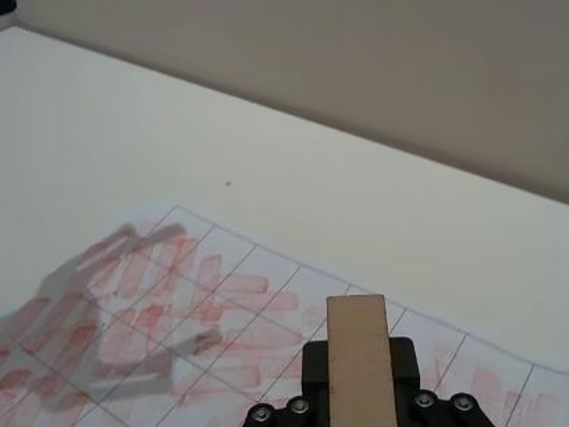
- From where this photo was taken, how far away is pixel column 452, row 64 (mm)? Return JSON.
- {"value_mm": 306}
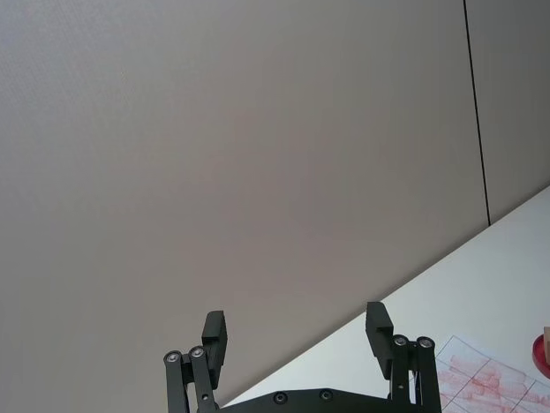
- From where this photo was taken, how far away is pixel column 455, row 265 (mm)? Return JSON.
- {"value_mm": 472}
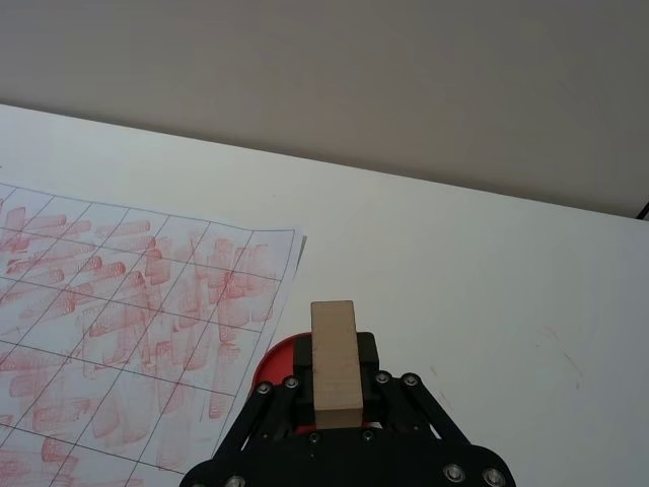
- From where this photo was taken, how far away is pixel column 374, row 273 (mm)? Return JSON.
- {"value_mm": 259}
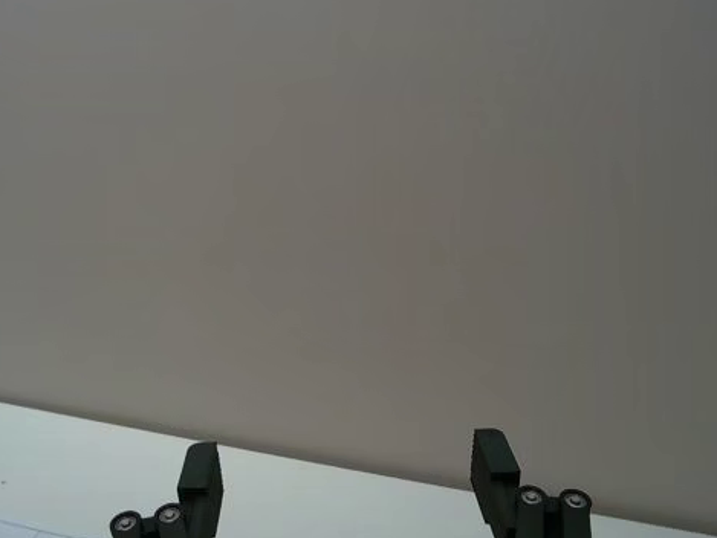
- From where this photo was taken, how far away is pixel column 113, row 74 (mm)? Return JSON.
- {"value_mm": 395}
